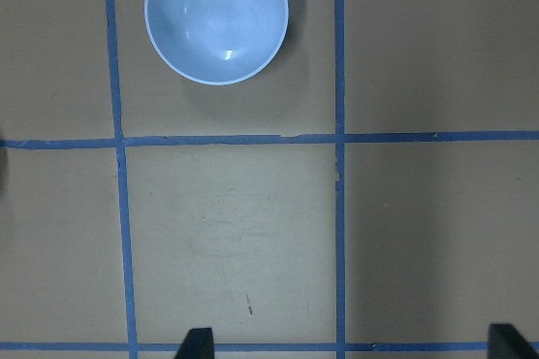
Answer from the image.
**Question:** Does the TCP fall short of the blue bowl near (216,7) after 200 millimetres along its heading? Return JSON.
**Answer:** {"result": true}

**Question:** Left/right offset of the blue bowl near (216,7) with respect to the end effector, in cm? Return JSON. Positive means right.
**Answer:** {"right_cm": -11.4}

